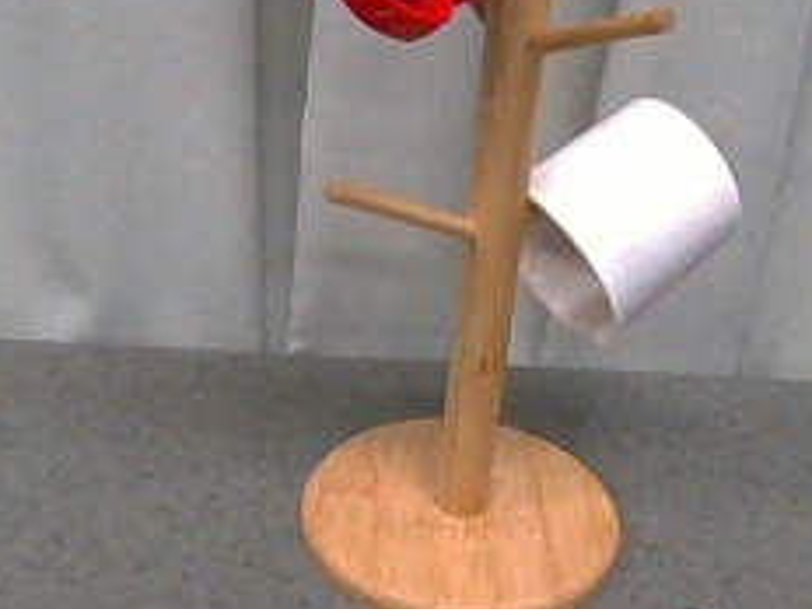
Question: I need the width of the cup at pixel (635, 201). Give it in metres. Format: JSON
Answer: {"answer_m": 0.064}

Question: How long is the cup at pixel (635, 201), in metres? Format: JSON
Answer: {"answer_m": 0.089}

